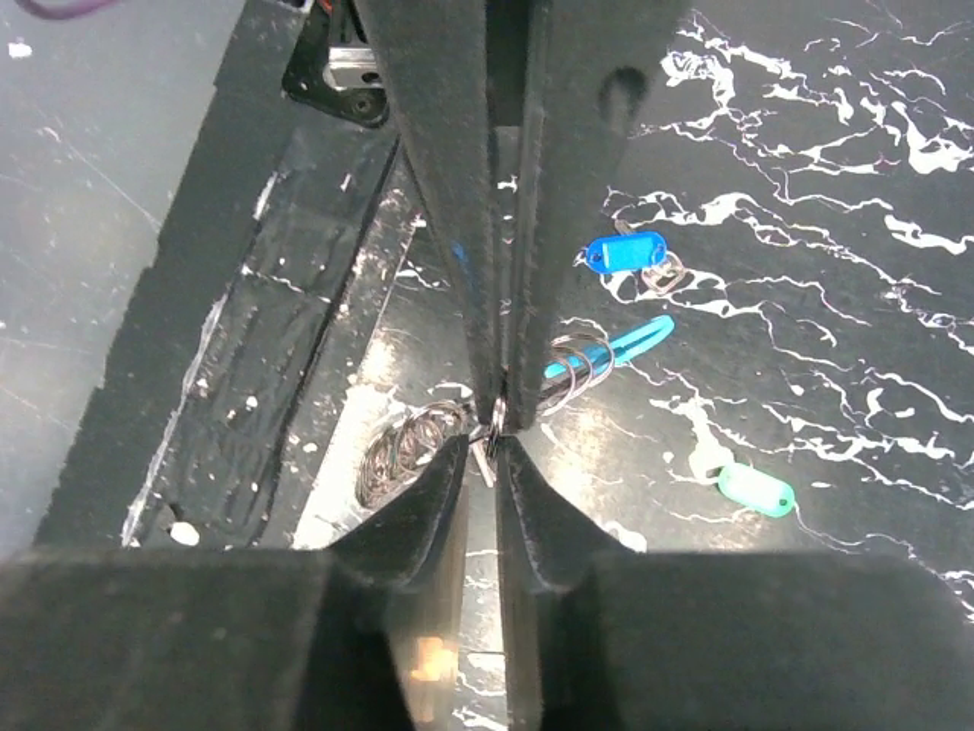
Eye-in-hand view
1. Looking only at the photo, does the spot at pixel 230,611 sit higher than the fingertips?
no
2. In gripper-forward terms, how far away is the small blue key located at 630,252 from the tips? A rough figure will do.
21 centimetres
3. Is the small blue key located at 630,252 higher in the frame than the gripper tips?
yes
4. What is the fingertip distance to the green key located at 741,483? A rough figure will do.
26 centimetres
